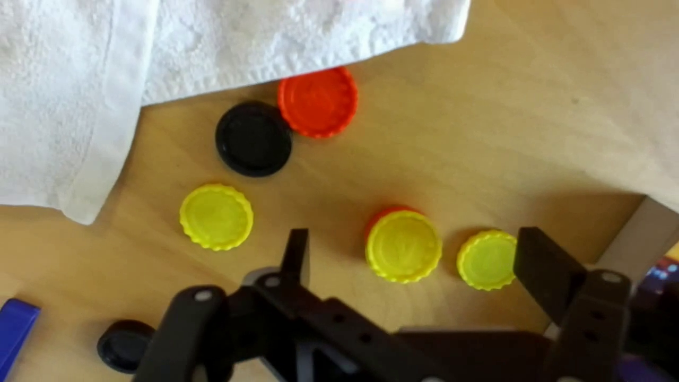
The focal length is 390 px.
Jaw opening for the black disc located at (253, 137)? Somewhere near 3.1 cm.
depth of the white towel 14.3 cm or so.
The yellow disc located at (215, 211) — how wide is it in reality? That'd be about 3.3 cm.
